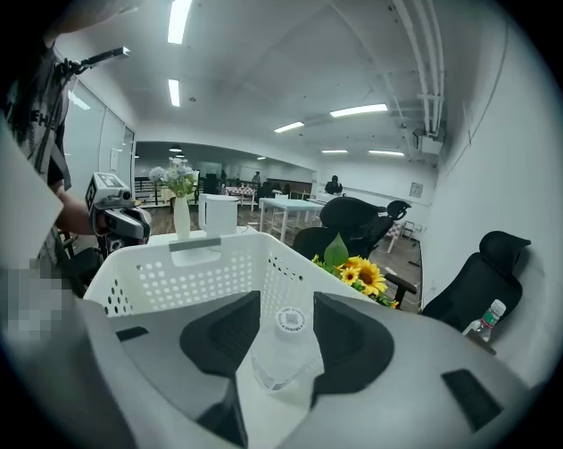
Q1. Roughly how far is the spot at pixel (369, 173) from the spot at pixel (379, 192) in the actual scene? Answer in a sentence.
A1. Taking depth into account, the spot at pixel (369, 173) and the spot at pixel (379, 192) are 3.1 feet apart.

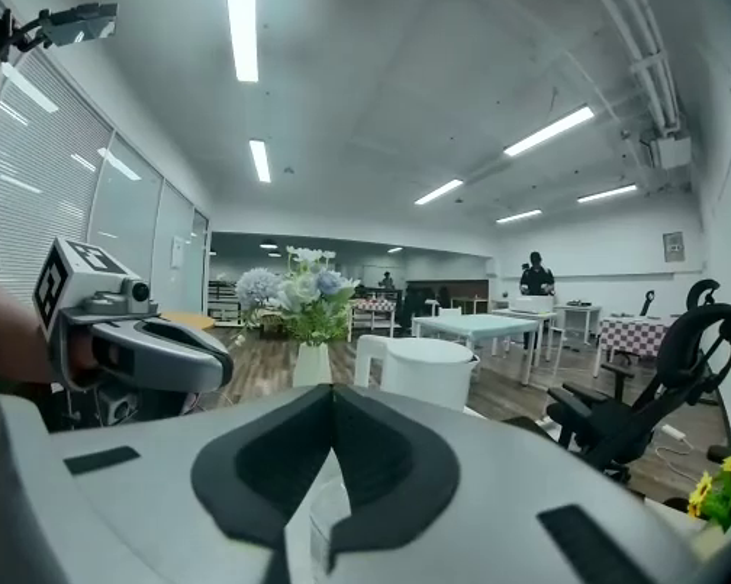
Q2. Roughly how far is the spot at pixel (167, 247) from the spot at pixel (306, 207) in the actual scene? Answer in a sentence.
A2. Taking depth into account, the spot at pixel (167, 247) and the spot at pixel (306, 207) are 10.4 feet apart.

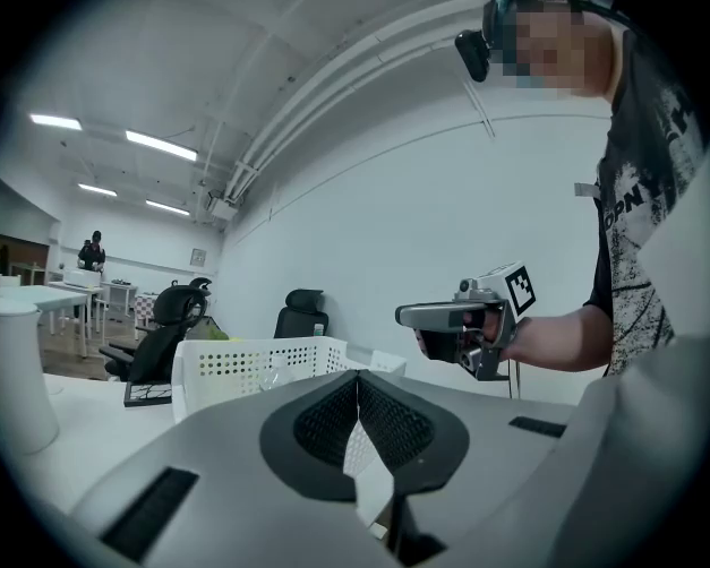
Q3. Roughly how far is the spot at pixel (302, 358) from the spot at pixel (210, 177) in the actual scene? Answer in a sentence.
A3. Taking depth into account, the spot at pixel (302, 358) and the spot at pixel (210, 177) are 14.6 feet apart.

